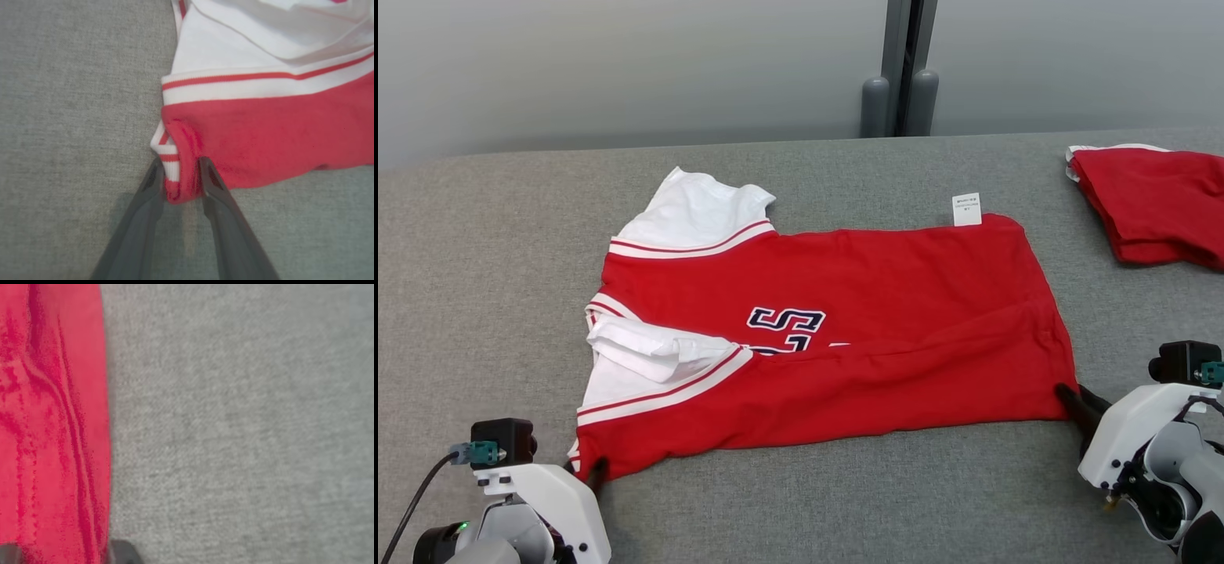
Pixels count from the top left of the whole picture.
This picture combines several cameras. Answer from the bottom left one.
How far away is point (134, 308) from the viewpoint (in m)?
0.13

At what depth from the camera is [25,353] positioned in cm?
11.2

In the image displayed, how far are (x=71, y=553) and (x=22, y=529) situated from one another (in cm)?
1.4

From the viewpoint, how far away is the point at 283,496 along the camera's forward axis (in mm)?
101

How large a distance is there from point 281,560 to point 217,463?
2.5 cm

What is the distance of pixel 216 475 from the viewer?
0.10 meters

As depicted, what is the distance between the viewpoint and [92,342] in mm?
123

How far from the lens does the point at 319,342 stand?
117 millimetres

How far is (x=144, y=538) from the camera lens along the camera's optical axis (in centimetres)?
9.8

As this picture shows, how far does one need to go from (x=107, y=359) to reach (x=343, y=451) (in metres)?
0.06

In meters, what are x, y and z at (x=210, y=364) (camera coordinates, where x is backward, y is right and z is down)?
(-0.118, 0.005, -0.014)

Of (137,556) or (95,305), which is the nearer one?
(137,556)

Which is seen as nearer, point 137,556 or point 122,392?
point 137,556

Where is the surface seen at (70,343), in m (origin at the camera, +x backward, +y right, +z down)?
(-0.122, -0.031, -0.022)

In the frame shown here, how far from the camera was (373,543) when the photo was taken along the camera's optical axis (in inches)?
3.73

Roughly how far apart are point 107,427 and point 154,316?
3.5 cm

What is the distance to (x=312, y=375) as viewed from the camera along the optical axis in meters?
0.11

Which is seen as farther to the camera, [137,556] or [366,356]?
[366,356]

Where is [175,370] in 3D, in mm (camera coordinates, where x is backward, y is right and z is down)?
(-119, -3, -13)

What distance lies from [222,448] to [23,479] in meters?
0.05
